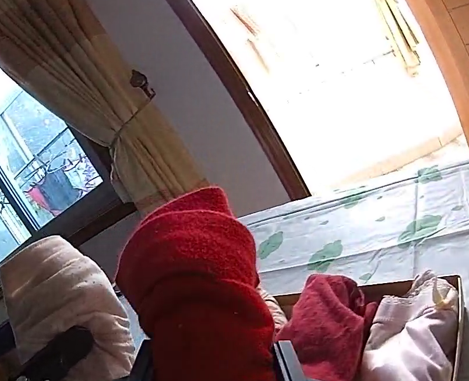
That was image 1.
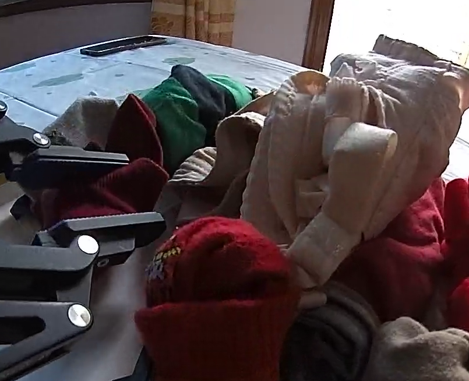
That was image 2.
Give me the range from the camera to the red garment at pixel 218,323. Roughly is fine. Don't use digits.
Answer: Eight centimetres.
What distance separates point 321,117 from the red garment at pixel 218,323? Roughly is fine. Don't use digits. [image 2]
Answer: Eight centimetres.
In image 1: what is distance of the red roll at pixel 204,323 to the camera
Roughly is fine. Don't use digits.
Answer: Nine centimetres.
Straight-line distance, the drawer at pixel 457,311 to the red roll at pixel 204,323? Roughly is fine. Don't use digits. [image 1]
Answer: Nineteen centimetres.
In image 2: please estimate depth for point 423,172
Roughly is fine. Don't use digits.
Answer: Thirteen centimetres.
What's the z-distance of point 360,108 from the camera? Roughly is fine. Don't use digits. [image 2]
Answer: Twelve centimetres.
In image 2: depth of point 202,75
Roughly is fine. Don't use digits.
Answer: Twenty-three centimetres.
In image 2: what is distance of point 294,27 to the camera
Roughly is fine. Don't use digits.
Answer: One hundred four centimetres.
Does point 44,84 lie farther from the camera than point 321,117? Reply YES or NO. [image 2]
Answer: YES.
